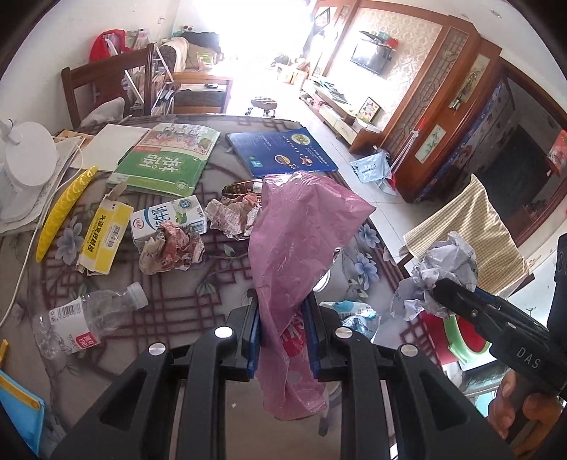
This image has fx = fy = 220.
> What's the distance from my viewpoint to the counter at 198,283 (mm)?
276mm
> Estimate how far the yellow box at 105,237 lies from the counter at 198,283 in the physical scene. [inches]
6.2in
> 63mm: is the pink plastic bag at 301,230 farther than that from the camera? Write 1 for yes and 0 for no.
1
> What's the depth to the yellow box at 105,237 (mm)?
232mm
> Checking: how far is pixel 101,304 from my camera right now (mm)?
175mm
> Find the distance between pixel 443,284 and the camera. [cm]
12.0cm
